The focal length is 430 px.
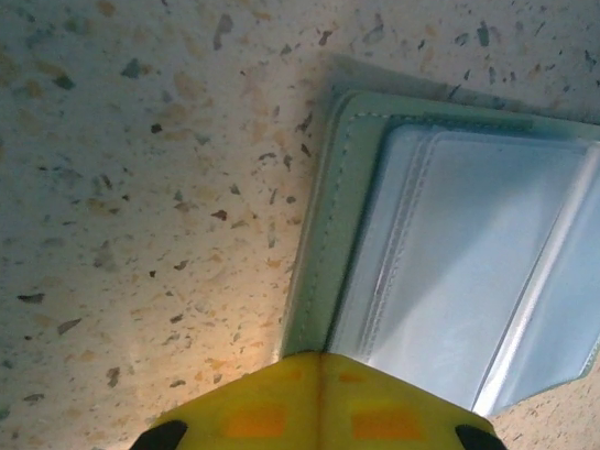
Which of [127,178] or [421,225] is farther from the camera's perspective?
[421,225]

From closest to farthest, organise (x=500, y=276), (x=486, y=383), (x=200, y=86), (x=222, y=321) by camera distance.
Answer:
(x=200, y=86) → (x=222, y=321) → (x=500, y=276) → (x=486, y=383)

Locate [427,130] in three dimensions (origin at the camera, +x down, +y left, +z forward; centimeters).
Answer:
(-1.8, -2.4, 8.1)

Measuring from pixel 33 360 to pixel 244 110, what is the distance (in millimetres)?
53

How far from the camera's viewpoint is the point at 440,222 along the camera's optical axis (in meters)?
0.09

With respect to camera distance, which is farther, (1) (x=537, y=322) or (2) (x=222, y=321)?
(1) (x=537, y=322)

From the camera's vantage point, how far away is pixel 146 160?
0.07 metres

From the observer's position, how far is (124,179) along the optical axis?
65 mm

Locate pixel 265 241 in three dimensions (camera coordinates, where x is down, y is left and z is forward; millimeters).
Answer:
(3, 6, 82)

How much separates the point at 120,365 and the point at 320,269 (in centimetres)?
4.1

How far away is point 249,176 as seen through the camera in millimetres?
74

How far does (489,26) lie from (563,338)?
11.9 centimetres

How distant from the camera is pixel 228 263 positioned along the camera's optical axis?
0.08 m

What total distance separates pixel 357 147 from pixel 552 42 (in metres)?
0.06

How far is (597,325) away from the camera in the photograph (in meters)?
0.16

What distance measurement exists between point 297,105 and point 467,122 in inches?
1.54

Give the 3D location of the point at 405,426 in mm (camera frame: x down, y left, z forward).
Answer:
(30, -16, 64)

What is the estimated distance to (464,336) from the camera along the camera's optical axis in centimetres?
11.5

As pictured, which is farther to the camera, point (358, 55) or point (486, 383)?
point (486, 383)

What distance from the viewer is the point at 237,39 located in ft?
0.21

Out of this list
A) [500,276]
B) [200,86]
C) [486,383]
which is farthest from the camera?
[486,383]

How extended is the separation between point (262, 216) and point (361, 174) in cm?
2.0

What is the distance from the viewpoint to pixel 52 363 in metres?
0.07
